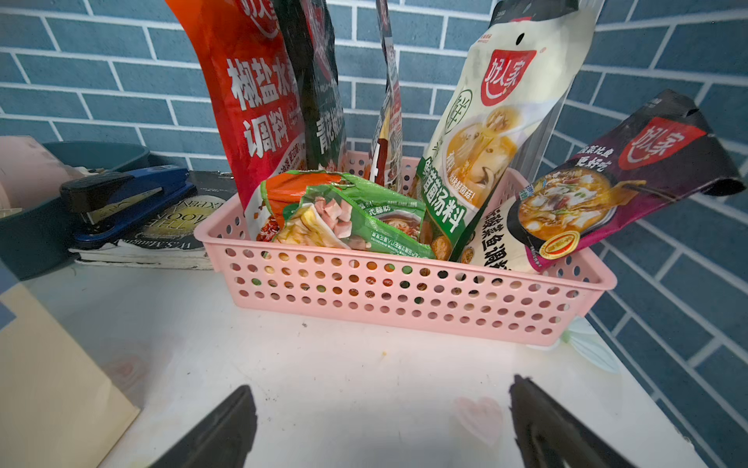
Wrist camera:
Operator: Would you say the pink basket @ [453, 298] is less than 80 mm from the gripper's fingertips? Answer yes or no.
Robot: no
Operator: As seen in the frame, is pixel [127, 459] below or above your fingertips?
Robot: below
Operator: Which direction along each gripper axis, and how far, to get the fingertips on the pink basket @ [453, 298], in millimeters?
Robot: right by 64 mm; down by 55 mm; forward by 123 mm
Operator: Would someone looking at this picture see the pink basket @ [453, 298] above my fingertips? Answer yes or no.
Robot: yes
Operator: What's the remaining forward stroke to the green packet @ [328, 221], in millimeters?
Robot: 115 mm
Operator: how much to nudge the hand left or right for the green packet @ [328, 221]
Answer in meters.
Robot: left by 0.037 m
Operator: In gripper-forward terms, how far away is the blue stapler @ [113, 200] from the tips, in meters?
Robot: 0.221 m
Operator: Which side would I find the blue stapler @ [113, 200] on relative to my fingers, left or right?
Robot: left
